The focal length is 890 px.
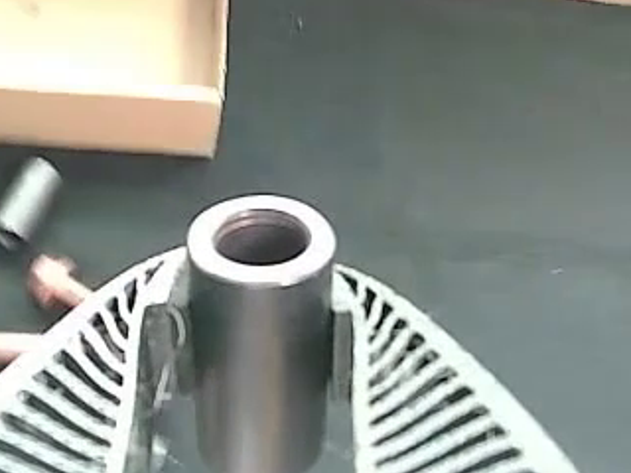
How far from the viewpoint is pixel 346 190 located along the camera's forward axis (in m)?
0.427

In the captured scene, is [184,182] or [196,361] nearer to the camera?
[196,361]

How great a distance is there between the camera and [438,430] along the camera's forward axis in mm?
101

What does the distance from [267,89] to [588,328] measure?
7.47 inches

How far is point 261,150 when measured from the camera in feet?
1.409

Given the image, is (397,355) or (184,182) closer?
(397,355)

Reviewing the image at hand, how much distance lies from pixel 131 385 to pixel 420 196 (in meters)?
0.340

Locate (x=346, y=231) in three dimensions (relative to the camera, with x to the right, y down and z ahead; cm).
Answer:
(1.4, -0.2, 41.4)

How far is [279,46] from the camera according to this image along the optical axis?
1.540 ft

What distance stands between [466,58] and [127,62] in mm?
188

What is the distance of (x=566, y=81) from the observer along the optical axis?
499mm

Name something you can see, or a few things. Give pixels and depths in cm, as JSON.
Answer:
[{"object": "sleeve", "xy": [255, 355], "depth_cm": 12.2}]

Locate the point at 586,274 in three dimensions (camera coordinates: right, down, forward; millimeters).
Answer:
(126, 17, 427)

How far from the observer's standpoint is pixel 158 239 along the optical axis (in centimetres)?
39.2

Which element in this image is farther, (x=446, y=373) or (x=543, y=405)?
(x=543, y=405)

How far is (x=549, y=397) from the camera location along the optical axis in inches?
15.27

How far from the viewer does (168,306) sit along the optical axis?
0.120m

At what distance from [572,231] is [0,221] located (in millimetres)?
264
